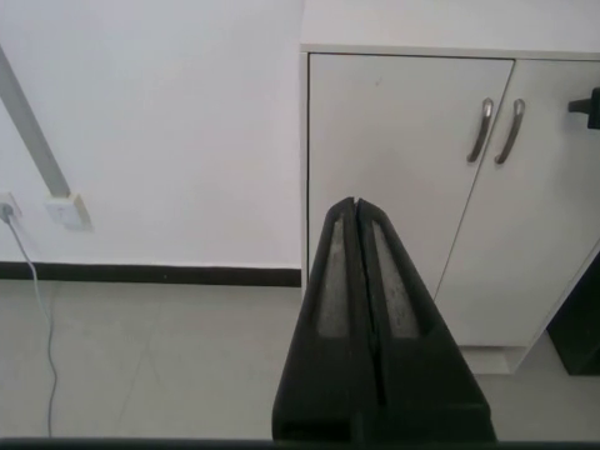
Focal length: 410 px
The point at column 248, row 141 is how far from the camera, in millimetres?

959 mm.

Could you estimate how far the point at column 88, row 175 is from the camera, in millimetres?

1037 mm.

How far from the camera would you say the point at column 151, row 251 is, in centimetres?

121 cm.

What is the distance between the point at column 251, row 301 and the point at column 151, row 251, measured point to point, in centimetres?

33 cm.

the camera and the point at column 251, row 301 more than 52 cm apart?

Yes.

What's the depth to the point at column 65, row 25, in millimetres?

802 mm.

